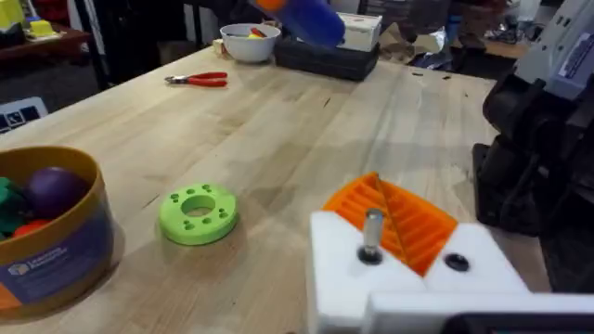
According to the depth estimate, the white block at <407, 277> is 10 cm from the camera.
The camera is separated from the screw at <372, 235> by 11 cm.
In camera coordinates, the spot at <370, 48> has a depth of 79 cm.
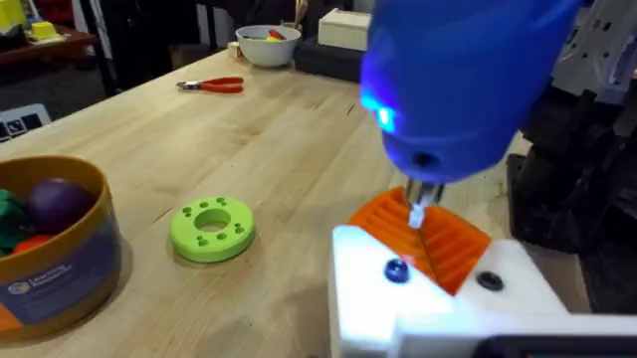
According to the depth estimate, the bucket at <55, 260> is 26 cm from the camera.
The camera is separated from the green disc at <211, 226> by 40 cm.
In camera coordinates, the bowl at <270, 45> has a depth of 81 cm.
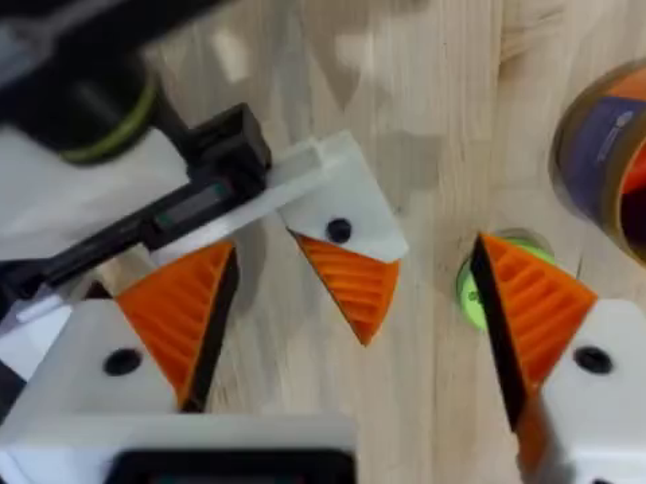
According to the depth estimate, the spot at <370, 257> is 21 cm from the camera.
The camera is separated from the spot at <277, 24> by 33 cm.
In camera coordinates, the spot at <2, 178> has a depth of 10 cm.
